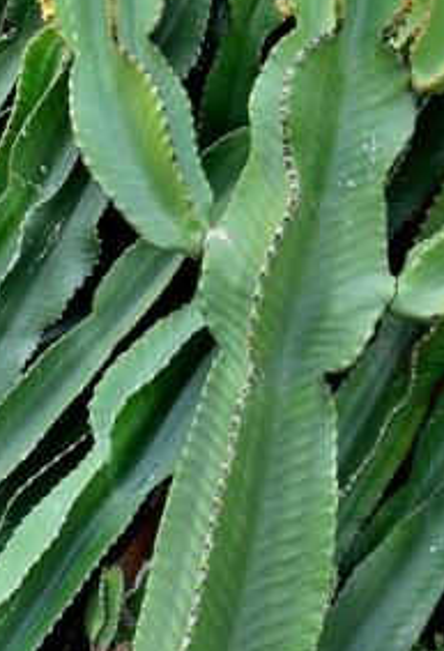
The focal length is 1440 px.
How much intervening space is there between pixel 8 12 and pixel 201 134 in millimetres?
651

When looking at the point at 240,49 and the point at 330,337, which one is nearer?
the point at 330,337

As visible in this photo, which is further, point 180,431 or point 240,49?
point 240,49

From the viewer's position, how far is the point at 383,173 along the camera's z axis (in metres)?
1.91

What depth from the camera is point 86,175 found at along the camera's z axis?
7.84 ft

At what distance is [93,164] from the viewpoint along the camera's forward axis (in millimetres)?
2073

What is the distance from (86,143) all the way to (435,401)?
2.05 ft

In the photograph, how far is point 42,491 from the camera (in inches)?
84.2

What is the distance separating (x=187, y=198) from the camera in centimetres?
204

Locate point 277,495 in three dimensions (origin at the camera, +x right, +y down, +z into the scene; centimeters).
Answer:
(7, 21, 180)

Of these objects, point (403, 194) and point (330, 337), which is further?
point (403, 194)

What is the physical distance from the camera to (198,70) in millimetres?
2624

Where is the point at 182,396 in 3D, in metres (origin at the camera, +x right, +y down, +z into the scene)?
(-0.06, 0.10, 2.05)

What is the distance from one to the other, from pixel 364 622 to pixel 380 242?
0.50m

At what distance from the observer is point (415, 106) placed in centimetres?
196

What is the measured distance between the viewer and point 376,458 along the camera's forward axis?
6.62 ft

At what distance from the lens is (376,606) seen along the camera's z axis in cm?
196

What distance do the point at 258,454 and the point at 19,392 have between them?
1.75 ft

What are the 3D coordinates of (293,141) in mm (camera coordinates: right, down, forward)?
(94, -241, 1880)

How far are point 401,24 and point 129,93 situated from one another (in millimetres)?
409

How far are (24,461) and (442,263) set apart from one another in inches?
27.9
